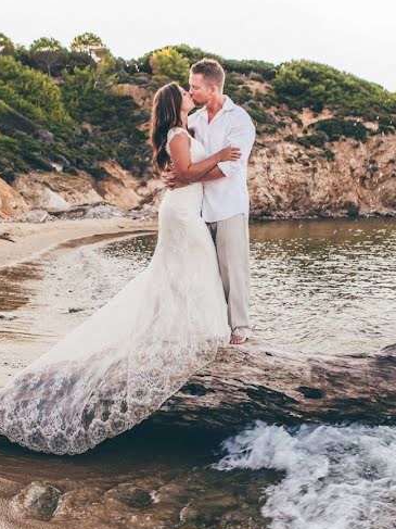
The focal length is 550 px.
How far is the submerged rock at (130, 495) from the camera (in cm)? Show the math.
Opposite edges: (112, 489), (152, 503)
True size ~ 27.7 cm
Apparent size = sqrt((152 - 112)**2 + (503 - 489)**2) = 42 px
Depth = focal length * true size / apparent size = 550 * 27.7 / 42 = 362.7 cm
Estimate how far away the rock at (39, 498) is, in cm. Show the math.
Opposite edges: (10, 501), (60, 501)
True size ~ 30.3 cm
Apparent size = 60 - 10 = 50 px
Depth = focal length * true size / apparent size = 550 * 30.3 / 50 = 333.3 cm
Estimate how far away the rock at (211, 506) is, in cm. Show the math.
Opposite edges: (178, 518), (235, 497)
True size ~ 38.0 cm
Apparent size = sqrt((235 - 178)**2 + (518 - 497)**2) = 61 px
Depth = focal length * true size / apparent size = 550 * 38.0 / 61 = 342.6 cm
